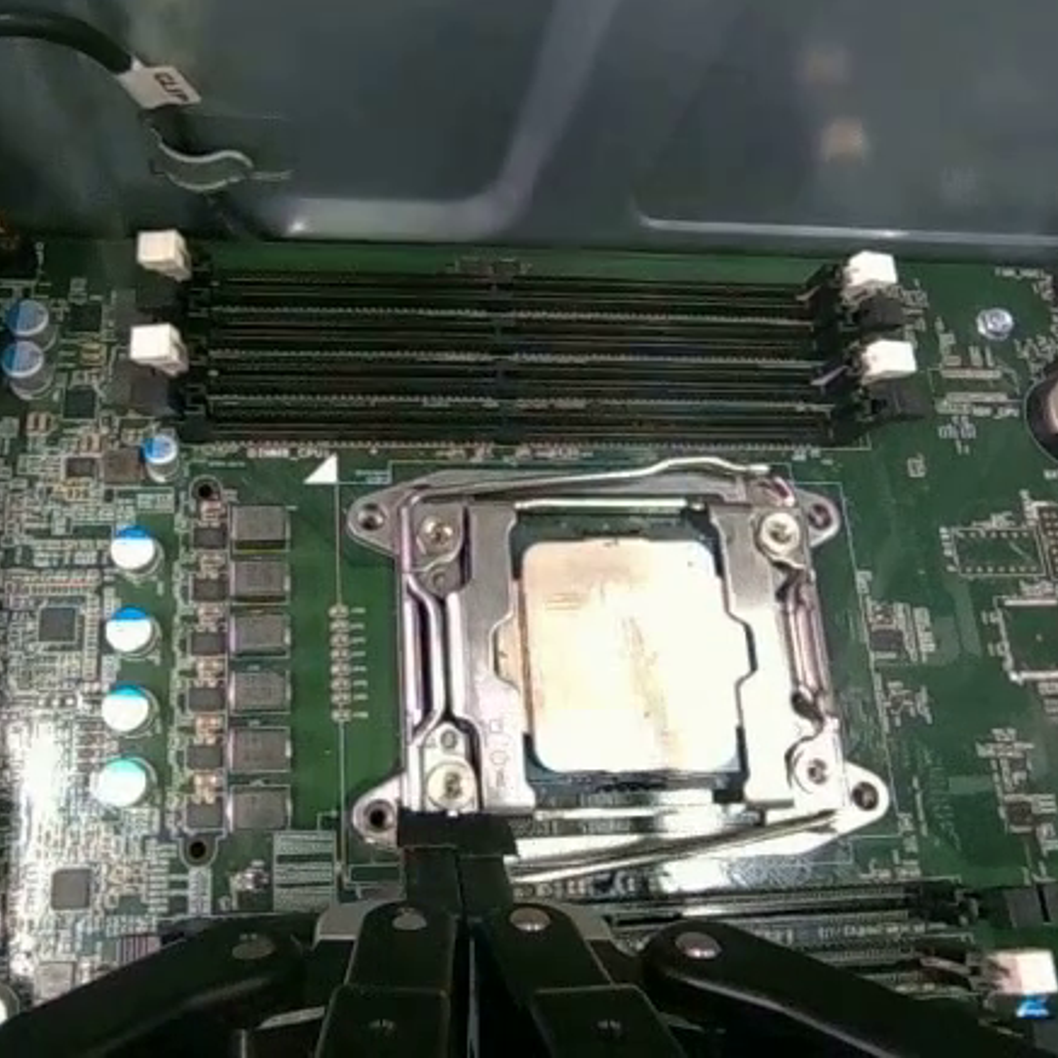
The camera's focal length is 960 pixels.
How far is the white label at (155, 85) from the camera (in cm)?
16.0
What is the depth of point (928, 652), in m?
0.197
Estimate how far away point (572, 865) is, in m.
0.175
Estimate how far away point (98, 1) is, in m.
0.152
